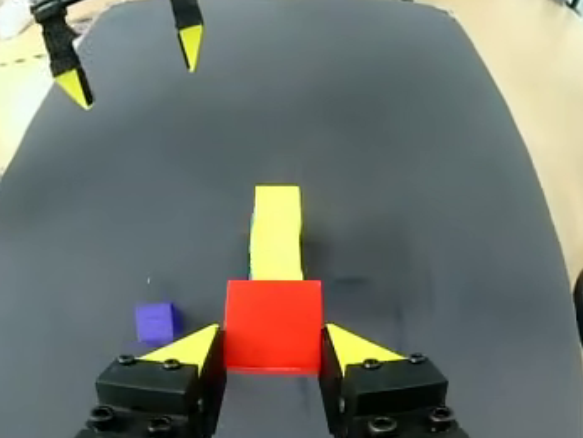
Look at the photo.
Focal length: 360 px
camera to the spot at pixel (73, 391) longer than camera to the spot at pixel (580, 306)?
a: Yes
b: No
b
How far does the spot at pixel (415, 135) lie from the point of view of this shot?
a: 10.9 cm
b: 16.7 cm
c: 39.0 cm
d: 25.5 cm
c
How much more distant from the viewpoint is the spot at pixel (425, 78) than the spot at pixel (51, 329)?
a: 9.9 cm
b: 5.5 cm
c: 17.7 cm
d: 3.1 cm
c
please estimate depth for the spot at pixel (273, 195)
a: 24.0 cm
b: 49.2 cm
a
Now find how far the spot at pixel (580, 306) is from the spot at pixel (425, 78).
a: 55.8 cm
b: 39.1 cm
c: 27.4 cm
d: 79.7 cm
d
